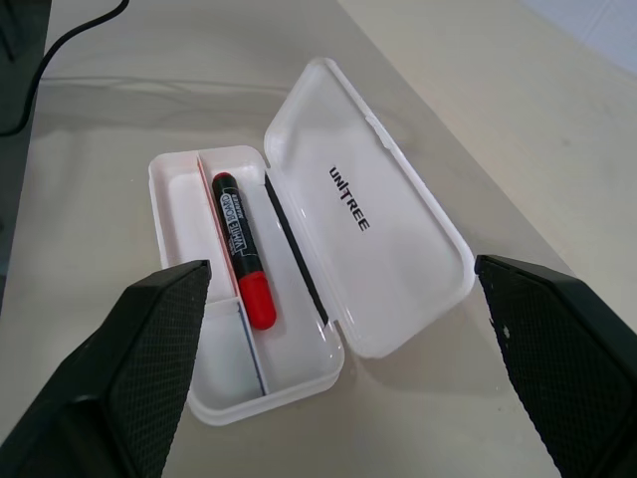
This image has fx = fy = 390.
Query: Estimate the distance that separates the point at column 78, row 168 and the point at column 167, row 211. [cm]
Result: 8.2 cm.
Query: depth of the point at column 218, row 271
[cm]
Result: 26.6 cm.
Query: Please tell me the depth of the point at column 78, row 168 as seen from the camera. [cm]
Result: 30.1 cm.
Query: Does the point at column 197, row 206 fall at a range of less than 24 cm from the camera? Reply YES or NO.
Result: NO.
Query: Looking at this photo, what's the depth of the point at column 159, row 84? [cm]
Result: 38.4 cm.
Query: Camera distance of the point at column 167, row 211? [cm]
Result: 29.1 cm.
